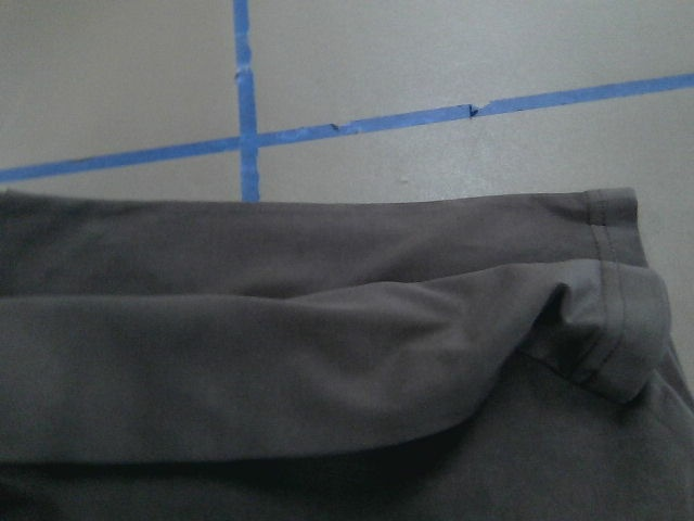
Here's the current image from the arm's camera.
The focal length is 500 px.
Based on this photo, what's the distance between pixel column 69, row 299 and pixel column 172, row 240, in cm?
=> 5.3 centimetres
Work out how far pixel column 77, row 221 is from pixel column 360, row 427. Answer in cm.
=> 17.8 centimetres
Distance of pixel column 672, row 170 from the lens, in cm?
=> 25.2 centimetres
